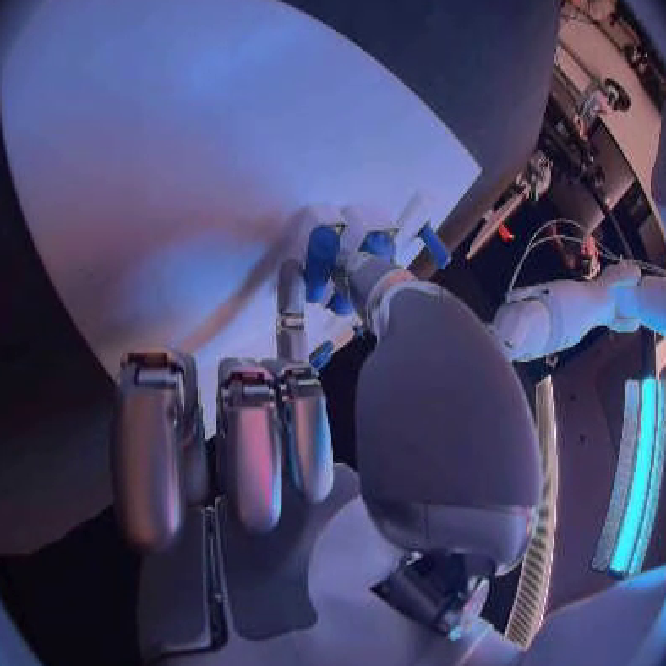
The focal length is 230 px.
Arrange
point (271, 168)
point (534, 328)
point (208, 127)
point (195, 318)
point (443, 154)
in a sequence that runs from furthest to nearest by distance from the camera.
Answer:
point (534, 328) > point (443, 154) > point (195, 318) > point (271, 168) > point (208, 127)

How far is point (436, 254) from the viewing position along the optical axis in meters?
0.223

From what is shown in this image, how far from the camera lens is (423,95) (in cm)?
9.2

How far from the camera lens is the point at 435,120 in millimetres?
114

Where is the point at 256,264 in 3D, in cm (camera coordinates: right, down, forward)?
(-4.1, -2.9, 11.5)

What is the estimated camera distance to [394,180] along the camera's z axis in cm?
13.8

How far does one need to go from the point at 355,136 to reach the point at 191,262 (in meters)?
0.087

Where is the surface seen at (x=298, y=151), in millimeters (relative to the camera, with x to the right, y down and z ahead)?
(-14, -59, 80)

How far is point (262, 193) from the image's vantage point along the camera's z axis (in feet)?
0.279

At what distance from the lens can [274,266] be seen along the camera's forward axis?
0.416 ft

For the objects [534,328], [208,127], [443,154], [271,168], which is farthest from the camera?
[534,328]

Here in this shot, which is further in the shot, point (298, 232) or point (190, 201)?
point (298, 232)

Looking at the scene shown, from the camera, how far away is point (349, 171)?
0.108 meters

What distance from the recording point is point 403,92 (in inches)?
3.31

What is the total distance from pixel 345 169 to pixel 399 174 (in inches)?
2.13

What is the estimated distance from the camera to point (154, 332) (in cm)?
9.1

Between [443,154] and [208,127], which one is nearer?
[208,127]

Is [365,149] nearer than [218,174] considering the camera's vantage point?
No

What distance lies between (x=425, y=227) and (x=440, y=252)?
28 mm

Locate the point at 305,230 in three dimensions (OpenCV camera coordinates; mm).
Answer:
(-15, -44, 116)

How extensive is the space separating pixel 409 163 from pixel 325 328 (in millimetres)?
196

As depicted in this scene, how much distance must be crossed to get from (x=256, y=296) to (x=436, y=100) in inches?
5.85

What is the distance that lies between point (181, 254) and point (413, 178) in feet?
0.518
